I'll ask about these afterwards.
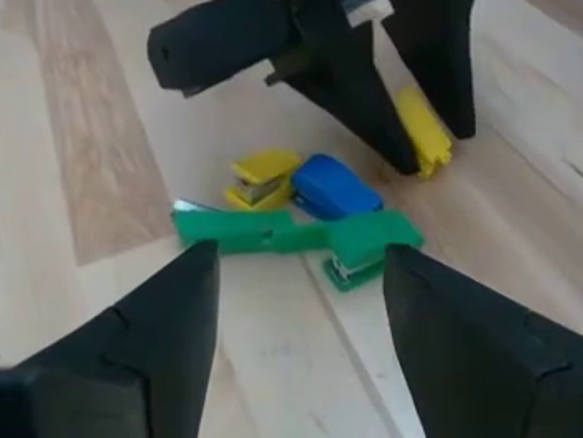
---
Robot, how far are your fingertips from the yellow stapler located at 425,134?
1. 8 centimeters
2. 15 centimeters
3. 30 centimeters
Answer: 2
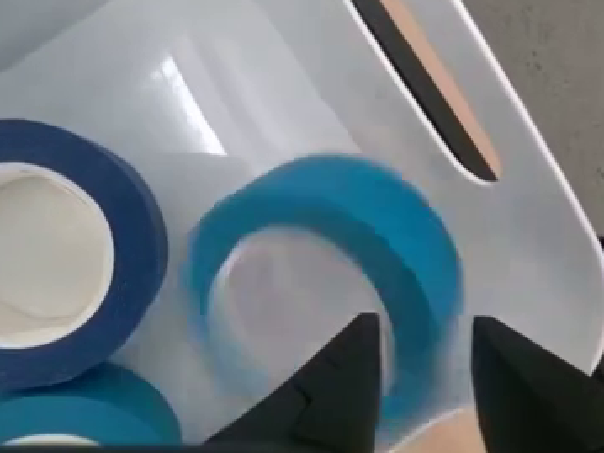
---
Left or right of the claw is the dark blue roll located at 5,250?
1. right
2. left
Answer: 2
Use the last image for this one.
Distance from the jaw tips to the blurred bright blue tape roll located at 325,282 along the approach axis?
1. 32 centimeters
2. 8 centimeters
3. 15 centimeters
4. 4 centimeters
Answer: 4
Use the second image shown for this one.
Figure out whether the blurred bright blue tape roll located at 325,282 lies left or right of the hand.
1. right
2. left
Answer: 2
